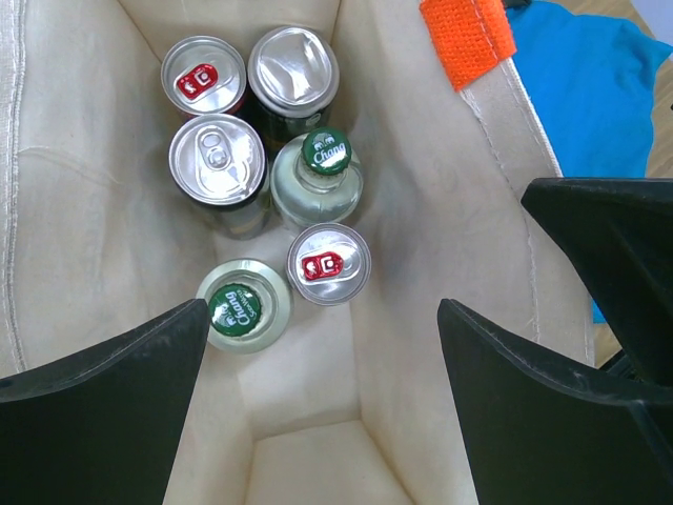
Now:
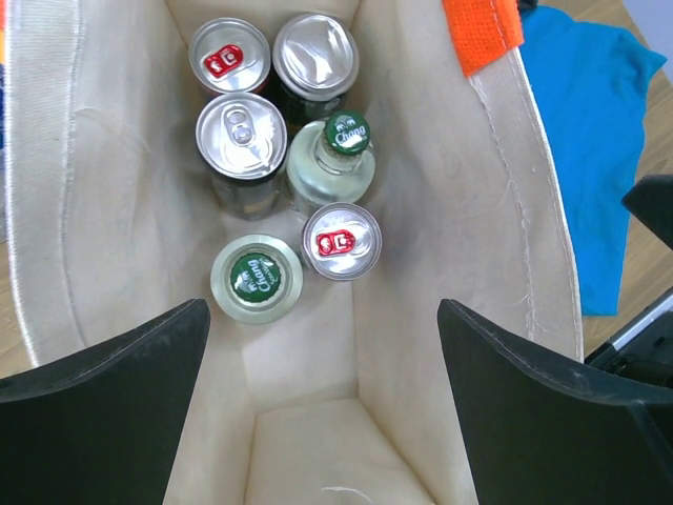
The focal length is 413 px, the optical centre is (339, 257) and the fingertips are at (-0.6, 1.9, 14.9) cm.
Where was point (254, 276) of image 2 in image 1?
[232, 309]
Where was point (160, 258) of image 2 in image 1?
[137, 291]
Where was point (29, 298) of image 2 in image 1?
out of view
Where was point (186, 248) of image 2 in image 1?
[170, 275]
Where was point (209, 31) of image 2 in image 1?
[182, 50]
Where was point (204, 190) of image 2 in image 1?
[190, 211]
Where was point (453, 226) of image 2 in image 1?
[453, 243]
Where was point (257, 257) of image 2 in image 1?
[234, 288]
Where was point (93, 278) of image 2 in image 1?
[50, 326]
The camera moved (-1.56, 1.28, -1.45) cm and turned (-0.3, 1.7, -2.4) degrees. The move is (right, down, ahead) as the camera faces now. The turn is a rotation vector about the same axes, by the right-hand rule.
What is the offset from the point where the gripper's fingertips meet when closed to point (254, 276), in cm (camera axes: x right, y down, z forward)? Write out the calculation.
Match in image 1: (232, 309)
Lens distortion: small
Corrected for the turn = (232, 309) rotated by (0.3, -1.7, 2.4) degrees = (217, 302)
Parallax in x = 217 − 254 = -37 px
Pixels from centre = 217 − 339 = -122 px
Depth = (focal length × move right − pixels from centre × move ahead) / parallax = (413 × (-1.56) − (-122) × (-1.45)) / (-37) = (-644.28 − 176.9) / (-37) = -821.18 / (-37) = 22.2 cm
Right of the camera = (x − centre x) × depth / focal length = (254 − 339) × 22.2 / 413 = -4.6 cm
Down from the camera = (y − centre y) × depth / focal length = (276 − 257) × 22.2 / 413 = 1.0 cm
From the fingertips = (right, down, depth) − fingertips = (-4.6, 1.0, 22.2) − (-0.6, 1.9, 14.9) = (-4.0, -0.9, 7.3) cm
Would the fingertips close on that exact spot? no
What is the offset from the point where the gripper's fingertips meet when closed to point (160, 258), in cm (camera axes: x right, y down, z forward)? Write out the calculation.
Match in image 1: (137, 291)
Lens distortion: small
Corrected for the turn = (137, 291) rotated by (0.3, -1.7, 2.4) degrees = (120, 280)
Parallax in x = 120 − 160 = -40 px
Pixels from centre = 120 − 339 = -219 px
Depth = (focal length × move right − pixels from centre × move ahead) / parallax = (413 × (-1.56) − (-219) × (-1.45)) / (-40) = (-644.28 − 317.55) / (-40) = -961.83 / (-40) = 24.0 cm
Right of the camera = (x − centre x) × depth / focal length = (160 − 339) × 24.0 / 413 = -10.4 cm
Down from the camera = (y − centre y) × depth / focal length = (258 − 257) × 24.0 / 413 = 0.1 cm
From the fingertips = (right, down, depth) − fingertips = (-10.4, 0.1, 24.0) − (-0.6, 1.9, 14.9) = (-9.8, -1.8, 9.1) cm
Would the fingertips close on that exact spot? no
